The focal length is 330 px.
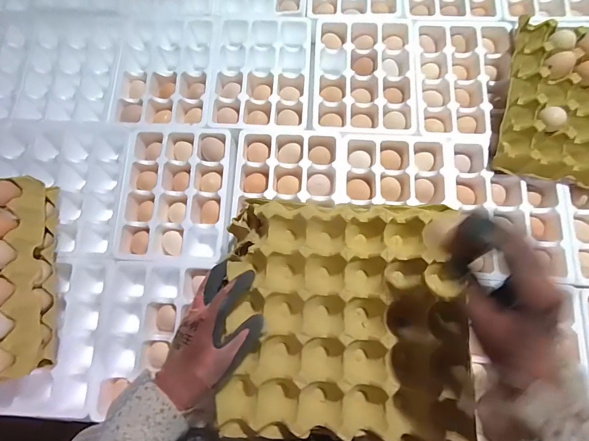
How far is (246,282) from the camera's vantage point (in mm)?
396

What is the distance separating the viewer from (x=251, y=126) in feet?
1.930

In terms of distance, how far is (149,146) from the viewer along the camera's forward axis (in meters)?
0.601

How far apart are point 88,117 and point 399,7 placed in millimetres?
639

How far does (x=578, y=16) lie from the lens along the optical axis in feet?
2.103

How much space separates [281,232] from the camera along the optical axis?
439mm

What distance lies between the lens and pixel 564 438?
246 mm

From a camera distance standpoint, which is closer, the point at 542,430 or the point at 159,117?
the point at 542,430

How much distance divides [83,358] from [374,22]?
791 mm

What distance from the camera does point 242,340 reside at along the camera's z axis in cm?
34.8

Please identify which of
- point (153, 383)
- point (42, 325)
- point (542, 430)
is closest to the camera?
point (542, 430)

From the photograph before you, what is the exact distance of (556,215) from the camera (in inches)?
21.63

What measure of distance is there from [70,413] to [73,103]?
0.535 metres

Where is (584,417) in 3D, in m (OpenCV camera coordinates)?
(0.213, 0.145, 0.246)

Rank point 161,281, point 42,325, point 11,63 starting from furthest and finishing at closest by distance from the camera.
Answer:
point 11,63, point 161,281, point 42,325

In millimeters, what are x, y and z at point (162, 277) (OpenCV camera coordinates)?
(-230, 99, 561)

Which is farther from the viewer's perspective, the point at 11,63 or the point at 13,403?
the point at 11,63

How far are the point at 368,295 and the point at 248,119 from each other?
392 millimetres

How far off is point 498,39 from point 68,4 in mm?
886

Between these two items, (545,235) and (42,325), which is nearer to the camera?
(42,325)

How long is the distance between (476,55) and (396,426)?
0.648 meters

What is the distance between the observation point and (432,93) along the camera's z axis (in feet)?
2.044

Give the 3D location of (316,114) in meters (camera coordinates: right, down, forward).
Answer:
(0.039, -0.193, 0.589)
